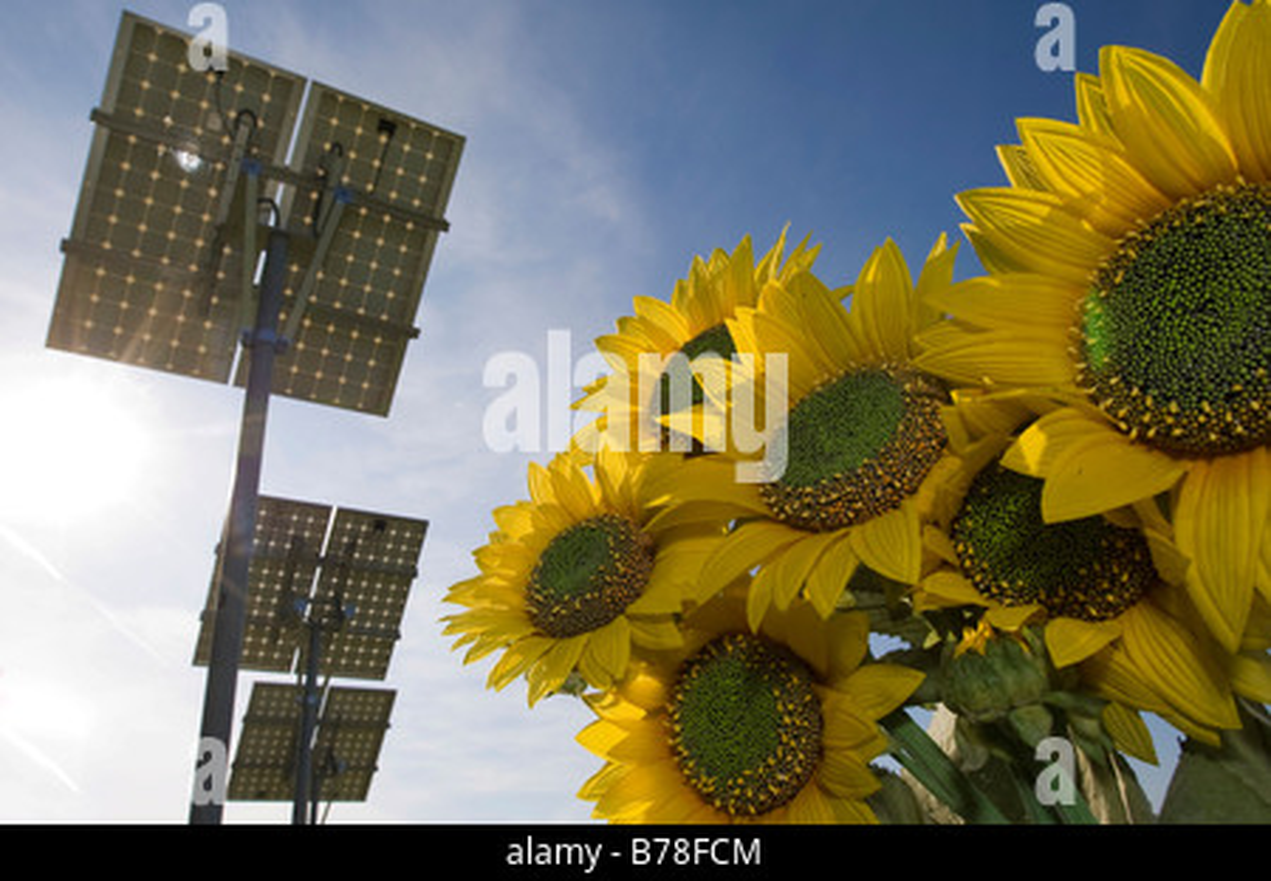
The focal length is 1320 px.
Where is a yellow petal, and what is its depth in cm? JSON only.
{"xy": [1224, 537], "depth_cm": 65.7}
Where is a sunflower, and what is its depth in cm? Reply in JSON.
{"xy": [826, 439], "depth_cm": 72.9}
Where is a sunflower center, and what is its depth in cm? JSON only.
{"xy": [1046, 552], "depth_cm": 69.9}
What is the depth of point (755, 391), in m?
0.76
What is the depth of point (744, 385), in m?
0.76
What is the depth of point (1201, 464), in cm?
67.2
